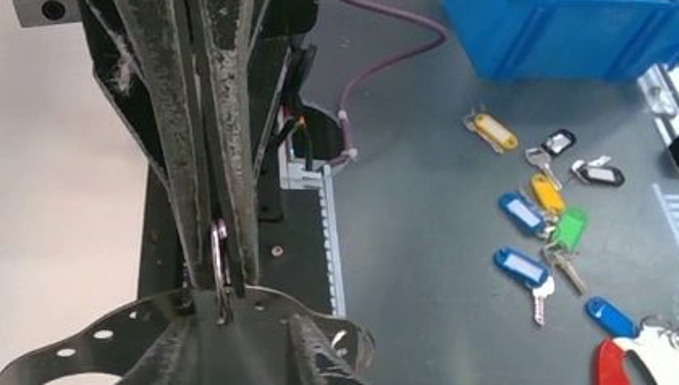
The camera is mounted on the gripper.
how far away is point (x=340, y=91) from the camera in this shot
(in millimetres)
714 millimetres or so.

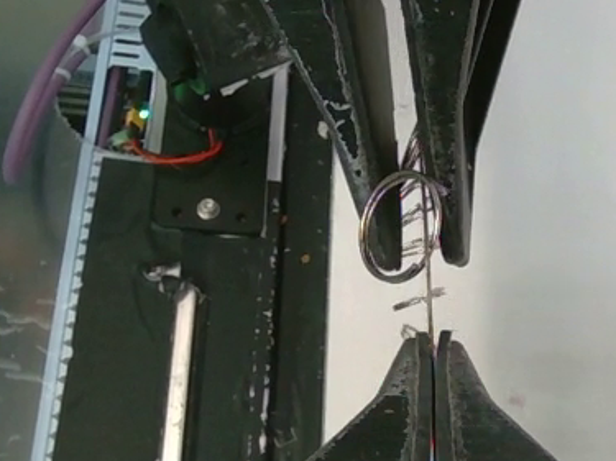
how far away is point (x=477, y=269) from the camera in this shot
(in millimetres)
497 millimetres or so.

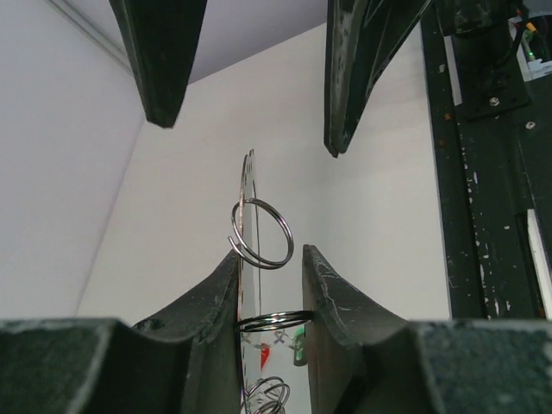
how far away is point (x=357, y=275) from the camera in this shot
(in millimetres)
466 millimetres or so.

